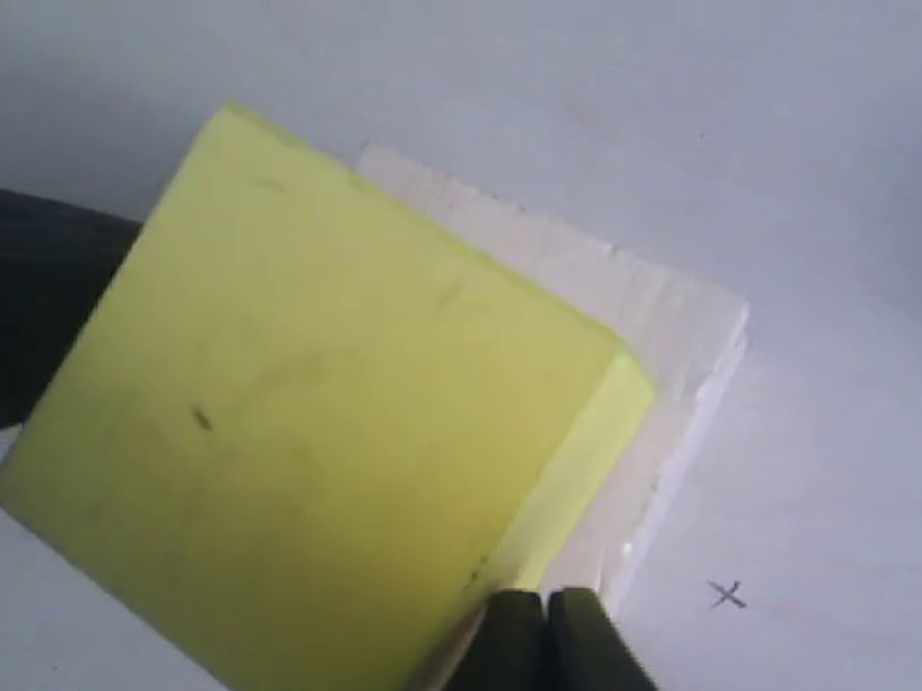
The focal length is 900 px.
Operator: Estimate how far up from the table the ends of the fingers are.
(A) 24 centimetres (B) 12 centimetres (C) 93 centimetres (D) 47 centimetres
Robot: B
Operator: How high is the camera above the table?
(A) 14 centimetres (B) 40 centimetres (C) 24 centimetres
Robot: C
